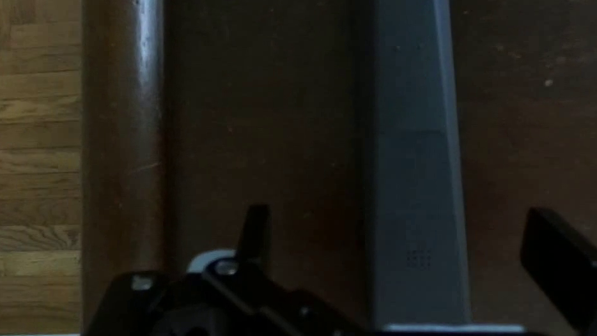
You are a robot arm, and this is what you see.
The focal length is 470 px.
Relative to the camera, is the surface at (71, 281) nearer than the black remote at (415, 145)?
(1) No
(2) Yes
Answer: 1
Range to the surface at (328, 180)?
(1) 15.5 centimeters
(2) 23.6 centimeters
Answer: 2
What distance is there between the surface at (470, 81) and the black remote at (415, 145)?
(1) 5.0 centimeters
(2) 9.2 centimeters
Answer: 1
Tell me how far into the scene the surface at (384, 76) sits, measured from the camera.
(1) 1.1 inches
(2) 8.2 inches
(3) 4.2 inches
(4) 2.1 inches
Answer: 2
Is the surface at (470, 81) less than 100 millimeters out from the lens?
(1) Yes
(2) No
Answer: 2
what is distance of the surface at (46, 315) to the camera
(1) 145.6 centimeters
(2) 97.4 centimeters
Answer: 2
